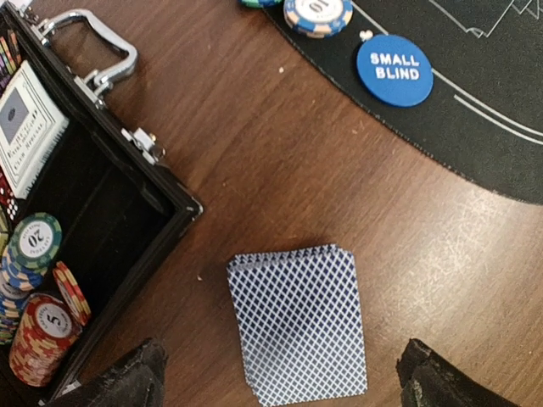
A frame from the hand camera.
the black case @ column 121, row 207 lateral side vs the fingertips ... left
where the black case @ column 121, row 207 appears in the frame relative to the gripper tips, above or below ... above
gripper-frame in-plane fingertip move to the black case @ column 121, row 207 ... 9.5 cm left / 2.7 cm up
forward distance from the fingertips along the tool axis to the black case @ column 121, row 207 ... 7.5 cm
